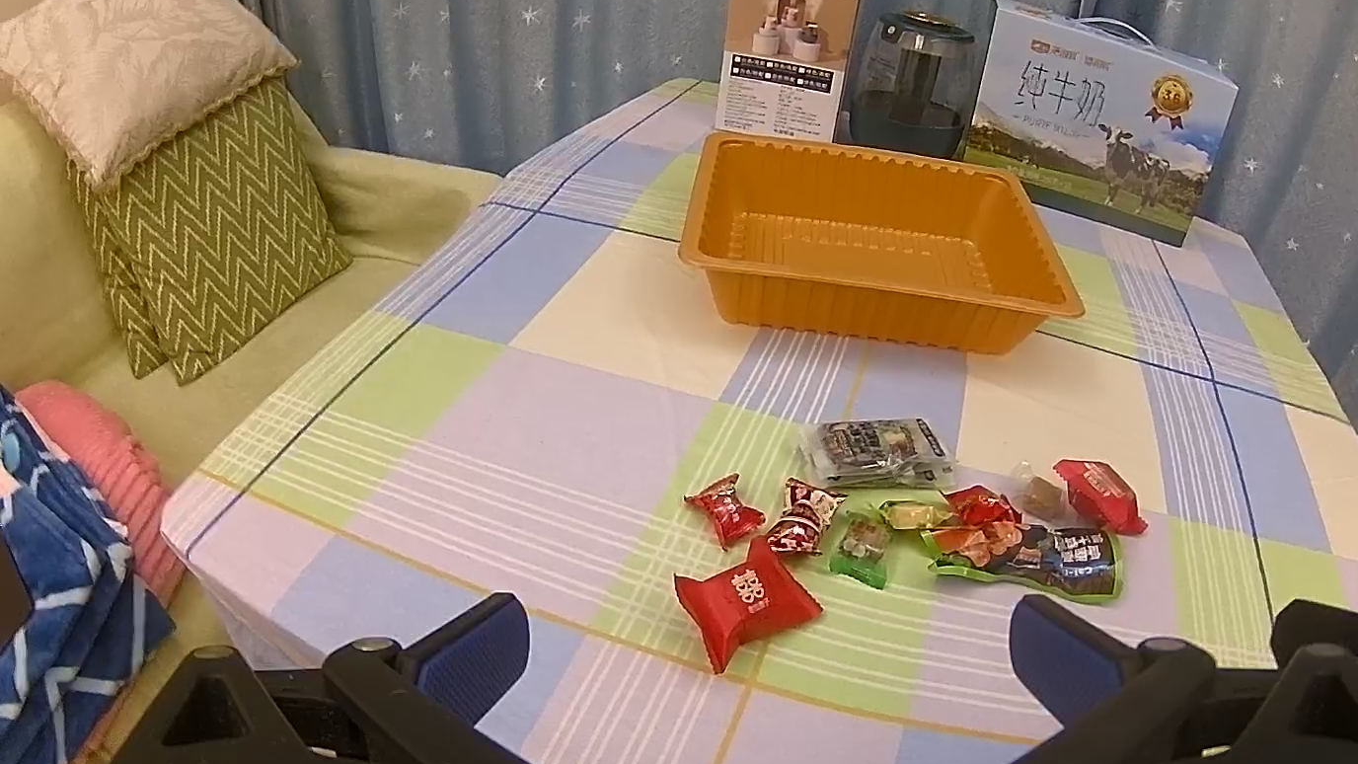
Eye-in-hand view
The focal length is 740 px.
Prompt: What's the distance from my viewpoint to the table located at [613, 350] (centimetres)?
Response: 47.5 cm

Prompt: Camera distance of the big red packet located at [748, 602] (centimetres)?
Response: 31.6 cm

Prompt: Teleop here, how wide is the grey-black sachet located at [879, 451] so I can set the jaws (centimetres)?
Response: 4.0 cm

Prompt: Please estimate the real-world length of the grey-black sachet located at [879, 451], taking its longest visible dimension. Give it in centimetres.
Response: 8.3 cm

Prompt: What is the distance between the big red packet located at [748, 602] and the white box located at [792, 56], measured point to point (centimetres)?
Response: 61.7 cm

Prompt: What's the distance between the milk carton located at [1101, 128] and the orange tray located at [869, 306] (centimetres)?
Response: 41.9 cm

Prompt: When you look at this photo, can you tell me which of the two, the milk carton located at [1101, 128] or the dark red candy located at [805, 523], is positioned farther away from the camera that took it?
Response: the milk carton

